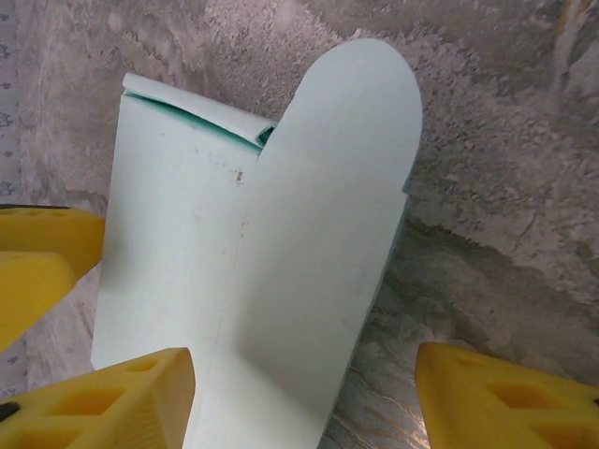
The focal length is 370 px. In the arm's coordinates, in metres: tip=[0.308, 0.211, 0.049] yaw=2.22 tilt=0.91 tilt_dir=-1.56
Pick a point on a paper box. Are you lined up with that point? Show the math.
Paper box: pixel (337, 187)
Where the gripper would land if lowered straight down: (378, 338)
Error right in the image ~ 0.010 m (as if seen from straight overhead; perspective puts the point's pixel left of the landing spot)
Error up in the image ~ 0.044 m
Image right, in the arm's axes = (cos(yaw), sin(yaw)) = (cos(2.22), sin(2.22)) = (-0.605, 0.797)
Image up, in the arm's axes = (-sin(yaw), cos(yaw)) = (-0.797, -0.605)
Move = error right * image right + error up * image up = 0.010 * (-0.605, 0.797) + 0.044 * (-0.797, -0.605) = (-0.041, -0.019) m
New position = tip + move = (0.308, 0.211) + (-0.041, -0.019) = (0.267, 0.192) m
Distance to move = sqrt((-0.041)**2 + (-0.019)**2) = 0.045 m
Lined up (within 0.02 m)? 0.045 >= 0.02, so no
